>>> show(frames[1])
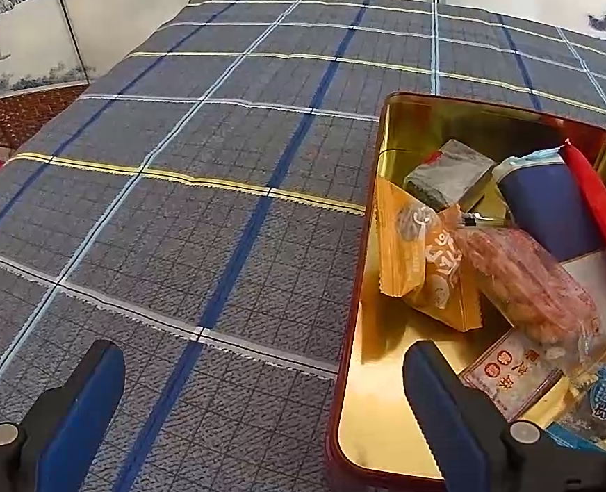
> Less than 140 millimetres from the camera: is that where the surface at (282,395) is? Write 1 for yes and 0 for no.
0
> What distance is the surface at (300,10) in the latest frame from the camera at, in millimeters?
551 millimetres
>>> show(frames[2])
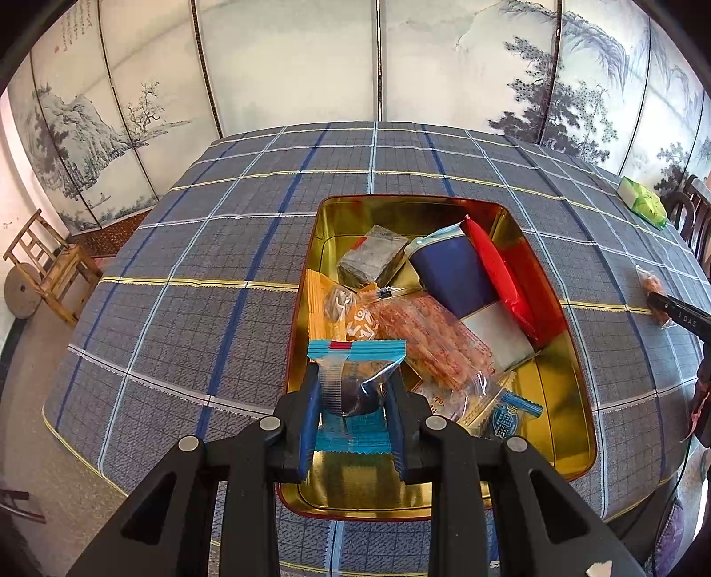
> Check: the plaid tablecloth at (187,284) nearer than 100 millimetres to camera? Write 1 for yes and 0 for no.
0
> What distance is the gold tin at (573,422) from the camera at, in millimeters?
120 millimetres
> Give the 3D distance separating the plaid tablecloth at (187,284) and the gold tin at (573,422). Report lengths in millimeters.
349 millimetres
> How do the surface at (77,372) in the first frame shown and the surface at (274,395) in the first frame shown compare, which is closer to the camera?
The surface at (77,372) in the first frame shown
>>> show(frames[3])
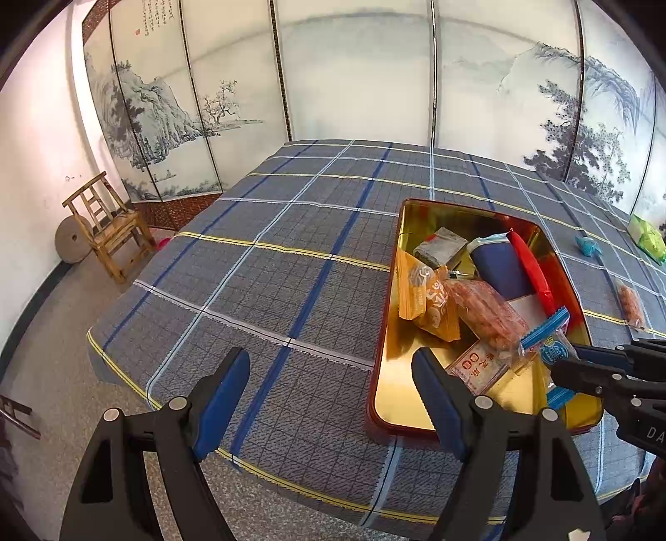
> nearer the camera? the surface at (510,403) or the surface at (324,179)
The surface at (510,403)
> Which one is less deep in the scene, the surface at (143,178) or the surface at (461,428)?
The surface at (461,428)
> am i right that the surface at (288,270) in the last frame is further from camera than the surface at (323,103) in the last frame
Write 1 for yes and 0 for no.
0
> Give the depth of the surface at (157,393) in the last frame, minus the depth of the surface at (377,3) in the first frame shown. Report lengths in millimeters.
-391 millimetres
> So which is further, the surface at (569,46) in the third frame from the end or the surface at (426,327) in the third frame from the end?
The surface at (569,46) in the third frame from the end
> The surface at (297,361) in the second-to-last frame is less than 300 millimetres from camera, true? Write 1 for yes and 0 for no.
1
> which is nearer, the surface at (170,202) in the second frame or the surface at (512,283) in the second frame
The surface at (512,283) in the second frame
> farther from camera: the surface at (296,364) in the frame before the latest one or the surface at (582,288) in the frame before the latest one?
The surface at (582,288) in the frame before the latest one
